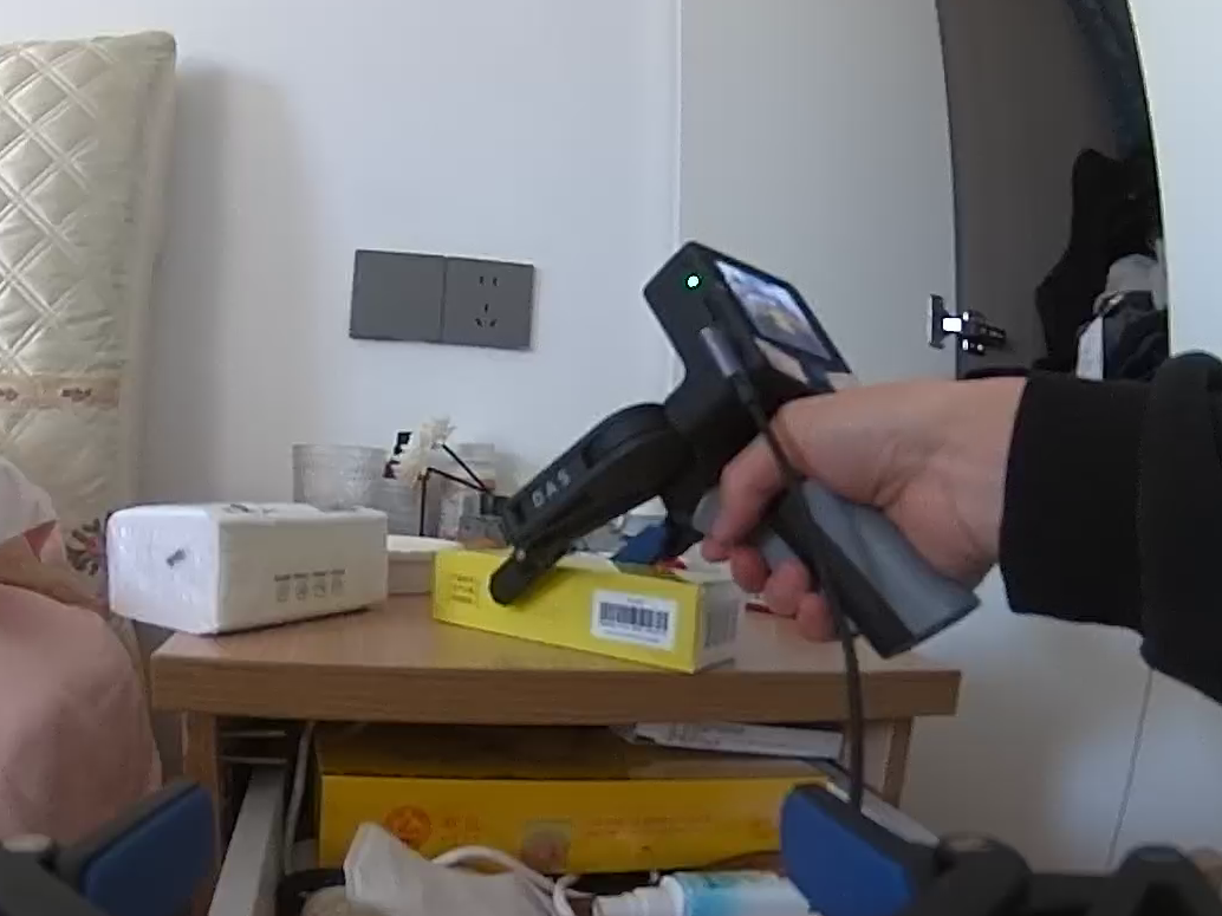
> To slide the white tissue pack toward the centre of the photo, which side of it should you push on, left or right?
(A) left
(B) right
(A) left
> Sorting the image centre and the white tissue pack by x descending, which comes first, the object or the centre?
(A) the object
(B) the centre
(B) the centre
